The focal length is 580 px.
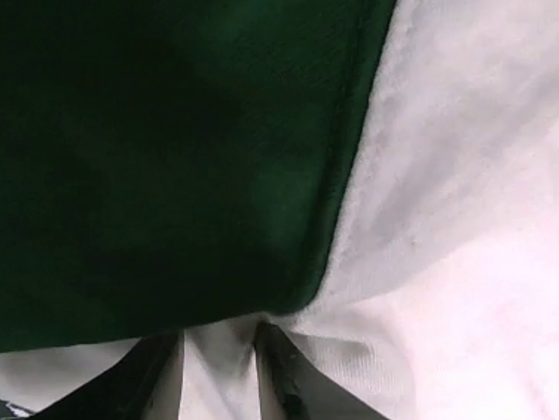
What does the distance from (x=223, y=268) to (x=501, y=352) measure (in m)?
0.106

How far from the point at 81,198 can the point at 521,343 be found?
14.1 centimetres

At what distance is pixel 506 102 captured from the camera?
0.121 metres

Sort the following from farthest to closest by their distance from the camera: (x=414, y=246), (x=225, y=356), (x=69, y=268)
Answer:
(x=225, y=356)
(x=414, y=246)
(x=69, y=268)

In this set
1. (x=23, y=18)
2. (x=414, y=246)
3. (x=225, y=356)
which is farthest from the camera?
(x=225, y=356)

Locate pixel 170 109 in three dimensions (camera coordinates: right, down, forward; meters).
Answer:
(-0.017, -0.016, 0.092)

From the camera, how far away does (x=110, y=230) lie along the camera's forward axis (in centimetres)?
9.9

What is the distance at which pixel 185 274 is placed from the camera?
0.109 meters

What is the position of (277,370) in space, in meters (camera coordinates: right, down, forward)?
(0.000, 0.029, 0.105)

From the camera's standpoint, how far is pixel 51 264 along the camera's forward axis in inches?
3.88

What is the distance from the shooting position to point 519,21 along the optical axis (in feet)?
0.374

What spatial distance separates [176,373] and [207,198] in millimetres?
52

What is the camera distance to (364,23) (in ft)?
0.309

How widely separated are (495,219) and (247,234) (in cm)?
6.4

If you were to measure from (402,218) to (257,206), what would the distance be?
3.6 centimetres

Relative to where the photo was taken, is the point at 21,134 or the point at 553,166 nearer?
the point at 21,134

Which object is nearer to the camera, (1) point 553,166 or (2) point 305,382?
(2) point 305,382

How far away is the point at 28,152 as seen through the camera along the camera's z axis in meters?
0.088

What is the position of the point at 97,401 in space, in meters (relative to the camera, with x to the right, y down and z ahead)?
(-0.028, 0.029, 0.085)

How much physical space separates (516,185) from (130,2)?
95 mm

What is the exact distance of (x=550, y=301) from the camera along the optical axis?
17.3 cm

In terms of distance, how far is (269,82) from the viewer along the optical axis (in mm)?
94

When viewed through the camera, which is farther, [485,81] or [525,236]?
[525,236]
